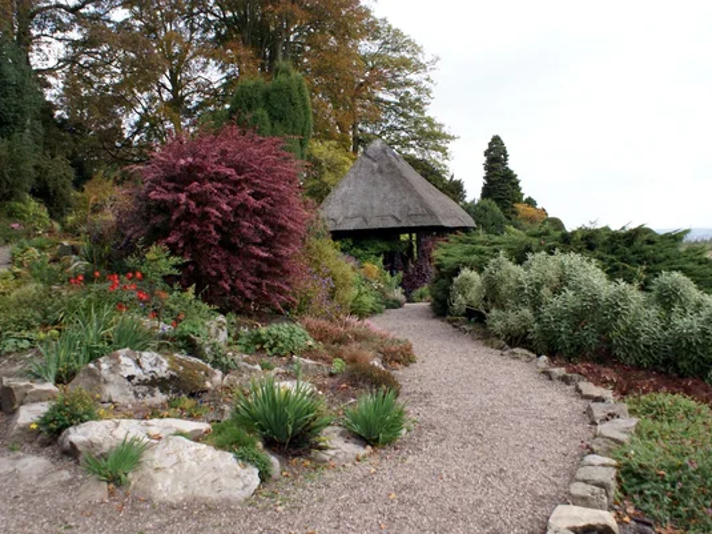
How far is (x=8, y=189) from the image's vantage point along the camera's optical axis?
1381 cm

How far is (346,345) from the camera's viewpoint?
21.4 ft

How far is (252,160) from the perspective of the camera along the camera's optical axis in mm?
6799

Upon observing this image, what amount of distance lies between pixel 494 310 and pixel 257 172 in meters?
4.04

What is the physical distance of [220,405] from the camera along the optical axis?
443cm

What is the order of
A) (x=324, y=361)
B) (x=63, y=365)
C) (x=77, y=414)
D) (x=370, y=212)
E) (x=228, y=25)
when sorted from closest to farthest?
(x=77, y=414)
(x=63, y=365)
(x=324, y=361)
(x=370, y=212)
(x=228, y=25)

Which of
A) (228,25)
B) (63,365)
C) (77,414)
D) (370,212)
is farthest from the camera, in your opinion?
(228,25)

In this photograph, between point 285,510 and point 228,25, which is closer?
point 285,510

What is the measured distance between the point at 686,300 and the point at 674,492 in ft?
13.4

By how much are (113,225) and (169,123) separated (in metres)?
12.5

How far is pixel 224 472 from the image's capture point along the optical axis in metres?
3.29

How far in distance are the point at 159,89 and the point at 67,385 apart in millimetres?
16503

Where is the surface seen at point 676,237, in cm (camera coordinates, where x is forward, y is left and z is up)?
(936, -550, 50)

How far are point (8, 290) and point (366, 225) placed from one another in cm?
975

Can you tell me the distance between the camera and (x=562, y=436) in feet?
14.3

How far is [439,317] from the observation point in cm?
1063

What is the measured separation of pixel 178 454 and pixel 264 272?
3817 mm

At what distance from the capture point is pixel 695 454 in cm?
365

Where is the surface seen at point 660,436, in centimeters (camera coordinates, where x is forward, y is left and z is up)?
(416, -232, -129)

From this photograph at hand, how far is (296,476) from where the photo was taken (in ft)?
11.6

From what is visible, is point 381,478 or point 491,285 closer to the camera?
point 381,478

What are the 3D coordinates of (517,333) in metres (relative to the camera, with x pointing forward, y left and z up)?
(7.72, -2.26, -0.93)
